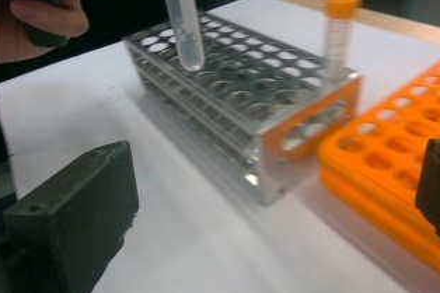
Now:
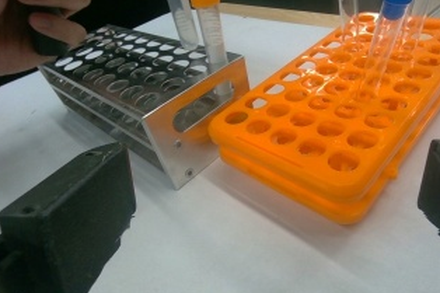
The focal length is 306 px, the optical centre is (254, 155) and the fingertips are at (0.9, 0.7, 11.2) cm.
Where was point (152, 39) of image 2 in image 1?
[252, 36]
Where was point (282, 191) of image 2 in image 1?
[393, 235]
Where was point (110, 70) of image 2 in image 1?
[210, 66]
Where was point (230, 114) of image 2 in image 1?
[342, 138]
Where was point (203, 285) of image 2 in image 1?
out of view
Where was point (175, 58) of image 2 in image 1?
[283, 63]
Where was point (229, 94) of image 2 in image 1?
[339, 115]
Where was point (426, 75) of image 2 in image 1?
out of view
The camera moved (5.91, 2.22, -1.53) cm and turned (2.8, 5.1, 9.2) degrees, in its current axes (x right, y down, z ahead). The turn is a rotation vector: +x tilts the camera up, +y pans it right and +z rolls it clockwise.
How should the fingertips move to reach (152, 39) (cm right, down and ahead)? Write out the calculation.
Same point in image 1: (252, 36)
Lens distortion: small
With the camera's turn undone = (252, 36) rotated by (-2.8, -5.1, -9.2) degrees = (207, 56)
Parallax in x = 207 - 152 = 55 px
Pixels from centre = 207 - 254 = -47 px
Depth = (focal length × move right - pixels from centre × move ahead) / parallax = (306 × 5.91 - (-47) × (-1.53)) / 55 = (1808.46 - 71.91) / 55 = 1736.55 / 55 = 31.6 cm
Right of the camera ≈ -10.7 cm
Down from the camera ≈ -12.0 cm
Offset = (right, down, depth) - fingertips = (-10.7, -12.0, 31.6) - (0.9, 0.7, 11.2) = (-11.6, -12.7, 20.4) cm
If I closed now, would that point be between the fingertips? no
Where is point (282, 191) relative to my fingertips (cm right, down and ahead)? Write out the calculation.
Same point in image 1: (393, 235)
Lens distortion: small
With the camera's turn undone = (393, 235) rotated by (-2.8, -5.1, -9.2) degrees = (375, 227)
Parallax in x = 375 - 282 = 93 px
Pixels from centre = 375 - 254 = 121 px
Depth = (focal length × move right - pixels from centre × move ahead) / parallax = (306 × 5.91 - 121 × (-1.53)) / 93 = (1808.46 - (-185.13)) / 93 = 1993.59 / 93 = 21.4 cm
Right of the camera = (x - centre x) × depth / focal length = (282 - 254) × 21.4 / 306 = 2.0 cm
Down from the camera = (y - centre y) × depth / focal length = (191 - 155) × 21.4 / 306 = 2.5 cm
Offset = (right, down, depth) - fingertips = (2.0, 2.5, 21.4) - (0.9, 0.7, 11.2) = (1.1, 1.8, 10.2) cm
If I closed now, would that point be between the fingertips? no
